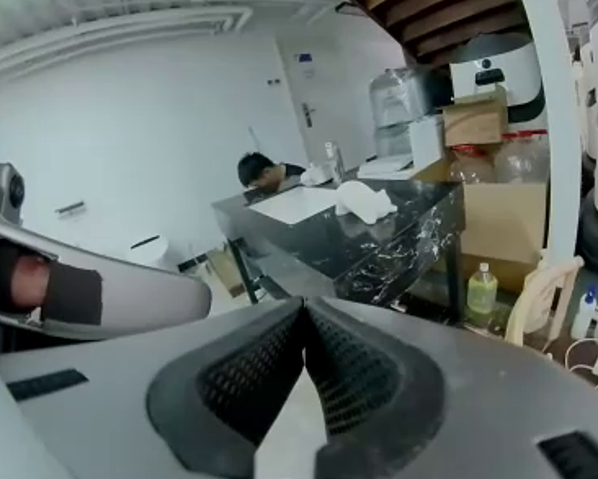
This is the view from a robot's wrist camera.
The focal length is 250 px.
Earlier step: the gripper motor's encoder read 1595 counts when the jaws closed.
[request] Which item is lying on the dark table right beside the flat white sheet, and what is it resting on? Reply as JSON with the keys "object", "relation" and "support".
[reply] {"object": "crumpled white item", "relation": "on", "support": "dark table"}
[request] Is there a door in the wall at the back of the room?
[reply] Yes, there is a door in the back wall.
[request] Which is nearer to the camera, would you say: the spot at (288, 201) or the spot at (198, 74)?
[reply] The spot at (288, 201)
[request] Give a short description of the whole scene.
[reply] A gripper points into a white-walled room where a dark, marble-patterned table stands in the middle with a few white items on it. A person with dark hair is partly hidden behind the table. Cardboard boxes, plastic containers and other stored goods are piled up on the right.
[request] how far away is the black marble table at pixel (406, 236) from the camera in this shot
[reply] ~500 millimeters
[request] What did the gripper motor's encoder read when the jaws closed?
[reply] It read 1595 counts.
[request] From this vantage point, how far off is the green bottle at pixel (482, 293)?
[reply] ~801 millimeters
